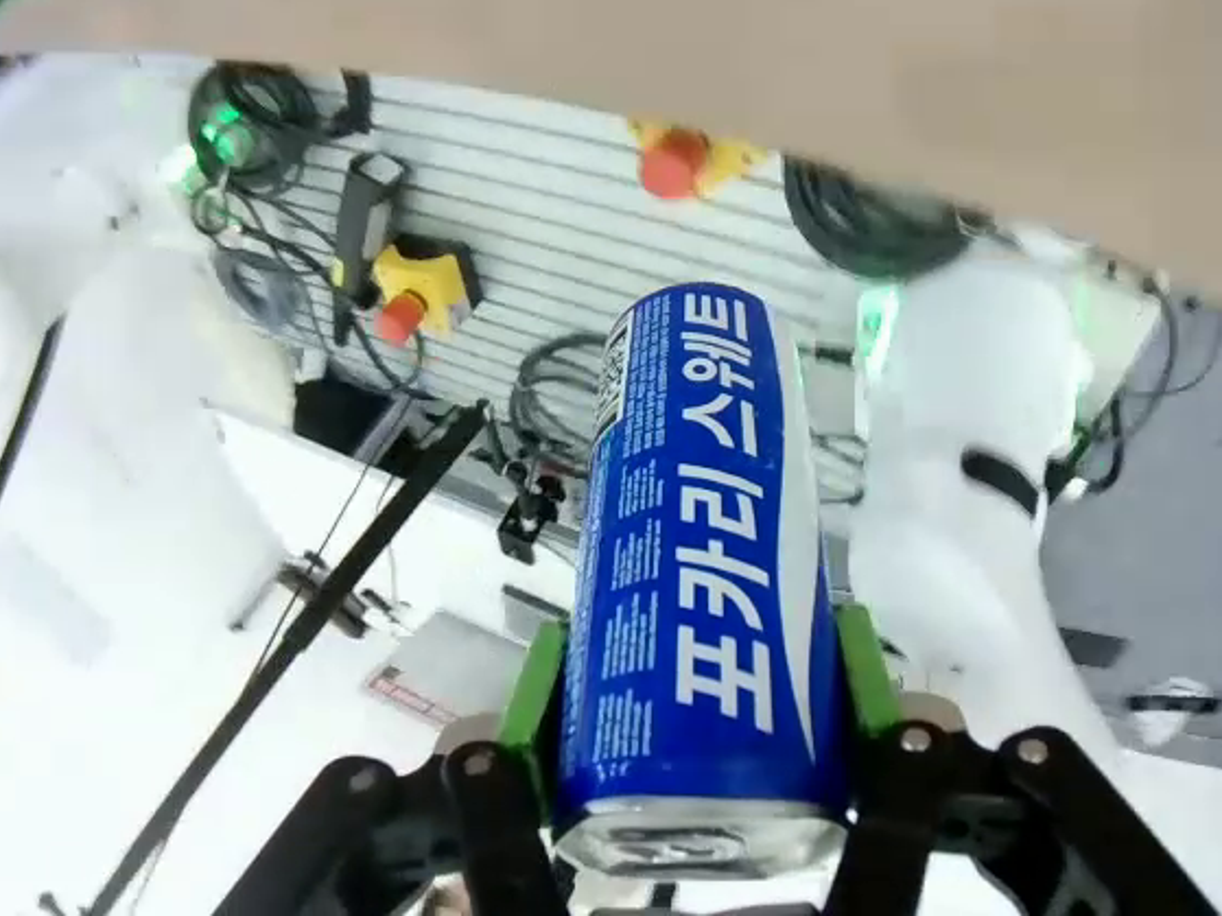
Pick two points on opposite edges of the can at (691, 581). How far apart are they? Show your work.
Real size ≈ 3.8 cm
Edges: (578, 581), (825, 581)
Size in pixels = 825 - 578 = 247 px
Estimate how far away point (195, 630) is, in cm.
212.7
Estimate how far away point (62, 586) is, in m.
1.582
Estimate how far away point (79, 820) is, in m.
1.707
